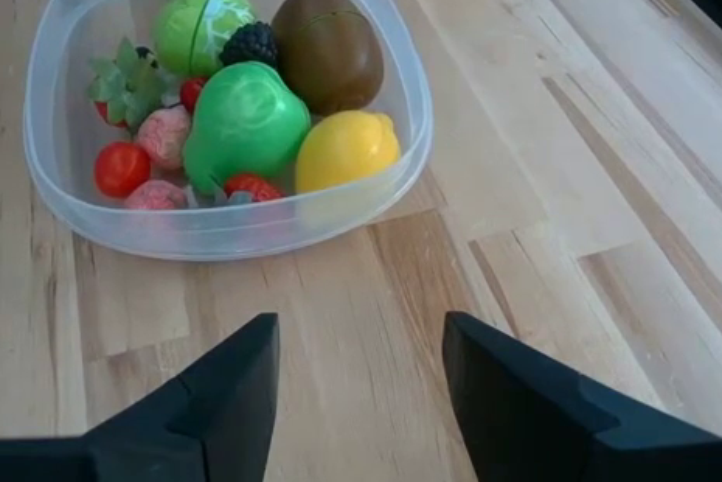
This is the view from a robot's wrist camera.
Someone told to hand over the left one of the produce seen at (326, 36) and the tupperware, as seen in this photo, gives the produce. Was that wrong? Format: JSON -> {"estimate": "yes"}
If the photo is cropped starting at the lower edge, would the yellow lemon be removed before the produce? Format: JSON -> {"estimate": "yes"}
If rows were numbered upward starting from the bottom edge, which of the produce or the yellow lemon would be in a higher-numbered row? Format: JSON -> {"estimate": "the produce"}
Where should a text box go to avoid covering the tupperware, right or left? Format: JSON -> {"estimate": "right"}
